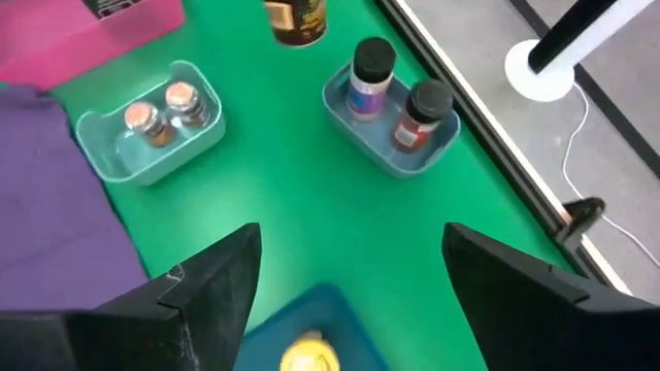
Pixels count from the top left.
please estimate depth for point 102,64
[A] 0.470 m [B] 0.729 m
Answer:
A
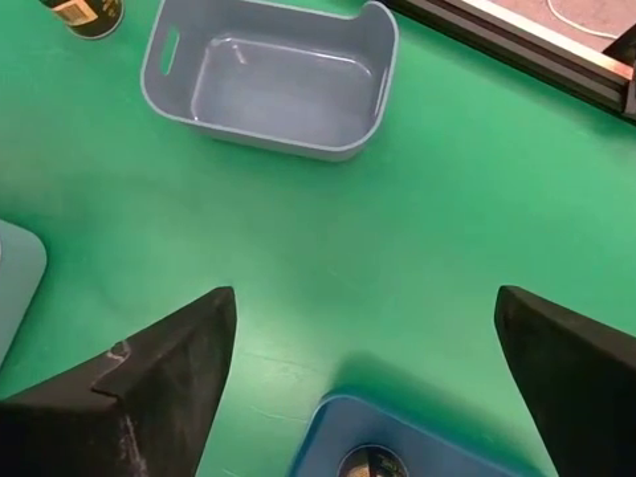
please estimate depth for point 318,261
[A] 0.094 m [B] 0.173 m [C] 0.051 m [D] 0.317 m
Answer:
D
